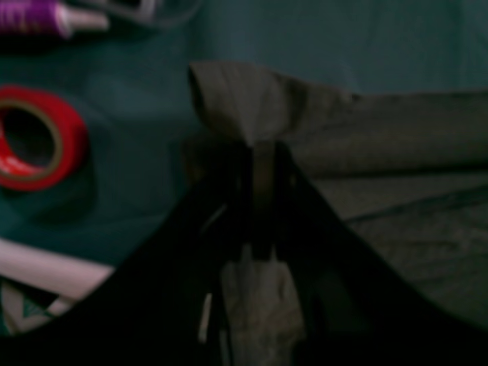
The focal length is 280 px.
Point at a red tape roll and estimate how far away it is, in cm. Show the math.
Position in the image: (22, 176)
Edge pixels: (26, 89), (26, 190)
Size in pixels = 190 - 89 = 101 px
Actual size ≈ 4.7 cm
Depth = focal length * actual size / size in pixels = 280 * 4.7 / 101 = 13.0 cm
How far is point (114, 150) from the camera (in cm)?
14.3
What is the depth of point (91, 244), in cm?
15.7
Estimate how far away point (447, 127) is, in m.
0.145
